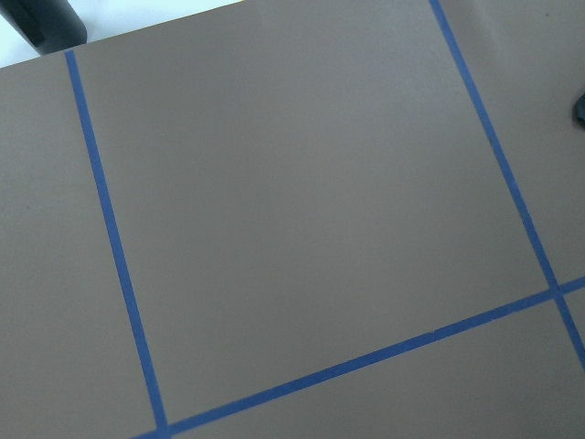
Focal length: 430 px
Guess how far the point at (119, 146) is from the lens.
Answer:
roughly 43.7 centimeters
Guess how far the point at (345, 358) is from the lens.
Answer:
roughly 40.5 centimeters
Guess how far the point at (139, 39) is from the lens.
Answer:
roughly 46.1 centimeters
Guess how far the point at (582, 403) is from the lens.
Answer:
roughly 40.4 centimeters
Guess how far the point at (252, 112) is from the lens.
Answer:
roughly 44.8 centimeters
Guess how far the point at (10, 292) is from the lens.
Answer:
roughly 40.4 centimeters
